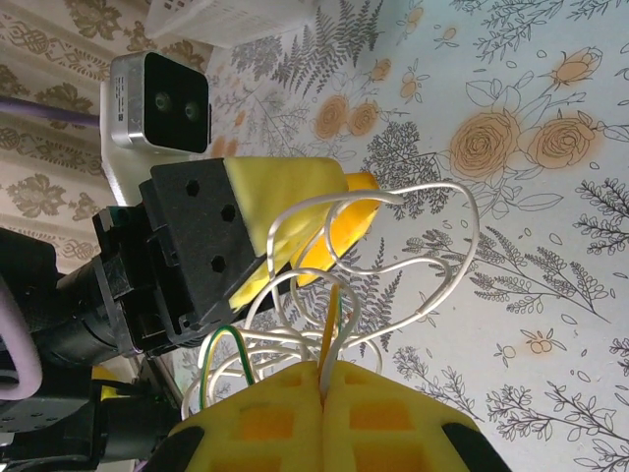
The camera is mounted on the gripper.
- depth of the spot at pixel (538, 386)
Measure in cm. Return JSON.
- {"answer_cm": 17.1}
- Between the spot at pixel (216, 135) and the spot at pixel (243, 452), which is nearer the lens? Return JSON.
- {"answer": "spot at pixel (243, 452)"}
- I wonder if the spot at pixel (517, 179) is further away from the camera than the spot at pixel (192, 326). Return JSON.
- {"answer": true}
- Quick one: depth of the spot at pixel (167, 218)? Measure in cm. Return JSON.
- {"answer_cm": 13.5}
